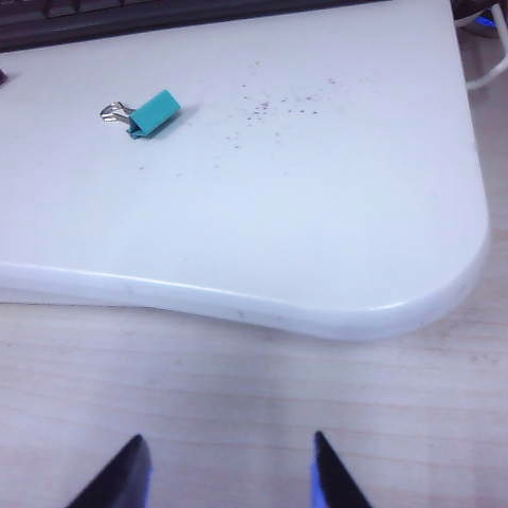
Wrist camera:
Operator: For alignment with the teal clip, how should the TCP move sideways and vertically in the tool frame? Answer in a sentence.
Robot: It needs 61 mm to the left and 13 mm up.
Operator: how much further forward from the jaw tips to the teal clip
Tell me briefly.
Robot: About 173 mm along the axis.
